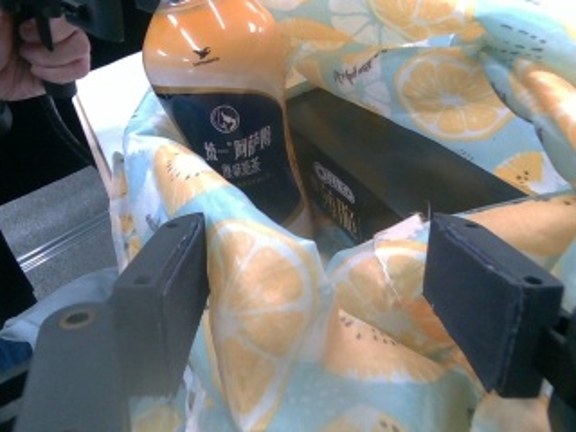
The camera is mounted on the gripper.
Prompt: Report the depth value at the spot at 141,143. In millimetres, please. Number only.
Response: 138

Prompt: the bottle seen at 225,108 vs the bag seen at 261,297, which is further away
Response: bottle

Prompt: Which one is deeper in the image, the spot at 497,251 or the spot at 261,132?
Response: spot at 261,132

Prompt: How far from the bottle seen at 225,108 is the bag seen at 261,297? In millimetres, please. Number only.
Response: 99

Prompt: Who is nearer to the camera, the spot at 553,225 or the spot at 436,166?
Response: spot at 553,225

Prompt: Depth estimate for the spot at 427,35, please. In millimetres, please. Number only.
Response: 178

